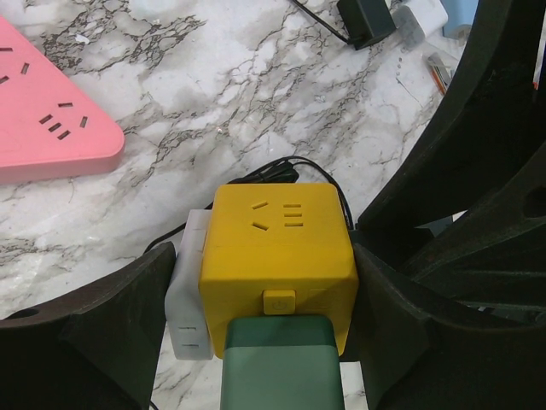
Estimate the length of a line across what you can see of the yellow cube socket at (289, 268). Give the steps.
Actual size ≈ 5.6 cm
Edge pixels: (201, 272), (355, 266)
Apparent size = √((355 - 201)² + (272 - 266)²) = 154 px
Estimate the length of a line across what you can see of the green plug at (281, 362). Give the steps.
Actual size ≈ 4.0 cm
Edge pixels: (223, 362), (339, 362)
Apparent size = 339 - 223 = 116 px
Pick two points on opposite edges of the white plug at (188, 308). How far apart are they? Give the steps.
Actual size ≈ 6.4 cm
Edge pixels: (187, 220), (189, 360)
Apparent size = √((189 - 187)² + (360 - 220)²) = 140 px
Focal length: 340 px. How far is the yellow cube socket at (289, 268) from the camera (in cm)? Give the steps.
Depth = focal length · actual size / apparent size = 340 · 5.6 / 154 = 12.4 cm
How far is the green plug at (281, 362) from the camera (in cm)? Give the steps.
Depth = focal length · actual size / apparent size = 340 · 4.0 / 116 = 11.7 cm
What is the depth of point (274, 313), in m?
0.125
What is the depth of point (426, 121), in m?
0.355
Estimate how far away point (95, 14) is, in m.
0.238
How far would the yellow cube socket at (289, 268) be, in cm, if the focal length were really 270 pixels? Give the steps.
Depth = focal length · actual size / apparent size = 270 · 5.6 / 154 = 9.8 cm
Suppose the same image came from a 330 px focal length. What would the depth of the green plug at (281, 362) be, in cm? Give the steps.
Depth = focal length · actual size / apparent size = 330 · 4.0 / 116 = 11.4 cm
